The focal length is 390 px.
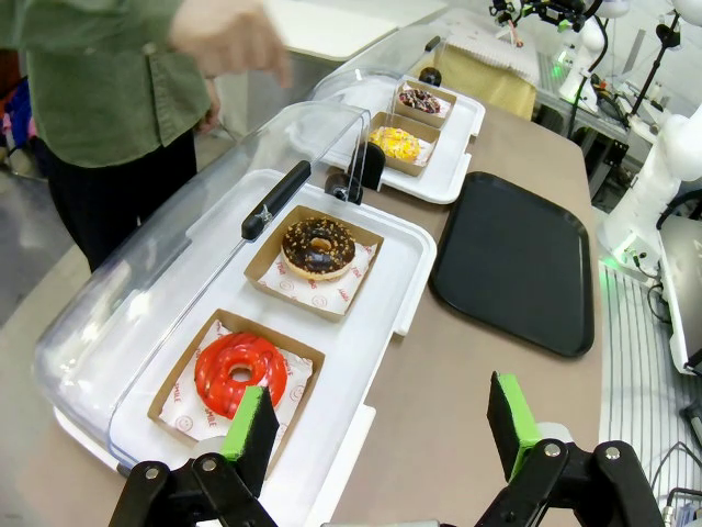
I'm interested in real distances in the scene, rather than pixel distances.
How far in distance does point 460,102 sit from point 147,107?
0.718 m

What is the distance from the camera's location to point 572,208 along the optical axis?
2.400 feet

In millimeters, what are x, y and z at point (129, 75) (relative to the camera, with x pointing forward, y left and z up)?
(416, 306, 279)

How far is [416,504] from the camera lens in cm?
35.0

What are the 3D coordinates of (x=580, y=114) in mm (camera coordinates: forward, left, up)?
(1337, -902, 688)

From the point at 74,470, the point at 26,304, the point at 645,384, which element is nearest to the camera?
the point at 74,470

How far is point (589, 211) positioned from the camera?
29.22 inches

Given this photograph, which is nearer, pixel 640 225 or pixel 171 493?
pixel 171 493

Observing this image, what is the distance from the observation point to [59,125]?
39.5 cm

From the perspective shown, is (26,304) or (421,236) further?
(26,304)

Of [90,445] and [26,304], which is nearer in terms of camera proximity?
[90,445]

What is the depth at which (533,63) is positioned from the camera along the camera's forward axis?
1.434 meters

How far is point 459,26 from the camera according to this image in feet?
5.137

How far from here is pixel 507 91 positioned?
4.323 feet

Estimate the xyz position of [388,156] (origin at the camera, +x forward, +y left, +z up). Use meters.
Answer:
(0.664, -0.052, 0.222)

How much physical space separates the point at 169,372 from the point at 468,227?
1.580 ft

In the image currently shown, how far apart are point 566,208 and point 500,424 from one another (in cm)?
74.3

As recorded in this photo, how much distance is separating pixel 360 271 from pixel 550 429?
1.394 feet

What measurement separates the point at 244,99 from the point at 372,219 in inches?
53.34

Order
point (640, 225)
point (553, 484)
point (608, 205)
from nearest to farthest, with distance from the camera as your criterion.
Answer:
1. point (553, 484)
2. point (640, 225)
3. point (608, 205)

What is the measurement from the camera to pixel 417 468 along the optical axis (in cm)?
37.5

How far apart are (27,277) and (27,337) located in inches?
12.41

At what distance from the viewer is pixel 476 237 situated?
60.5cm
